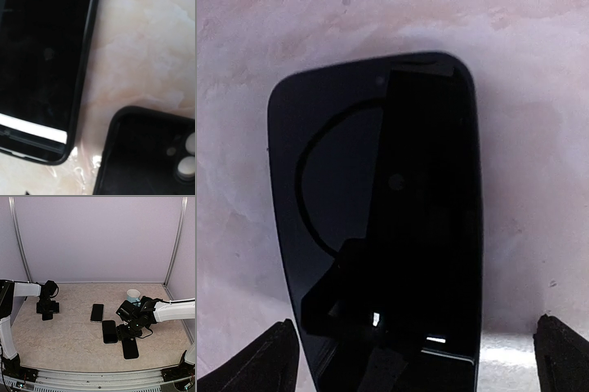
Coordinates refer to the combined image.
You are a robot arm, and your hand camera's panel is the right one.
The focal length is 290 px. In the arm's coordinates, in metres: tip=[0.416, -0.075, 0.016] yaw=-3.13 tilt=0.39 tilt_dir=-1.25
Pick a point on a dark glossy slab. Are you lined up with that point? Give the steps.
Dark glossy slab: pixel (386, 221)
Where the gripper would land: (417, 327)
Gap right in the image ≈ -0.010 m
Gap up in the image ≈ 0.042 m
Image right, in the arm's axes = (cos(yaw), sin(yaw)) = (cos(-3.13), sin(-3.13)) = (-1.000, -0.012)
Image up, in the arm's axes = (-sin(yaw), cos(yaw)) = (0.012, -1.000)
Move = gap right * image right + gap up * image up = -0.010 * (-1.000, -0.012) + 0.042 * (0.012, -1.000) = (0.011, -0.042) m
New position = tip + move = (0.416, -0.075) + (0.011, -0.042) = (0.427, -0.117) m
Length of the move = sqrt(0.011^2 + (-0.042)^2) = 0.043 m
Lined up (within 0.02 m)? 0.043 >= 0.02, so no
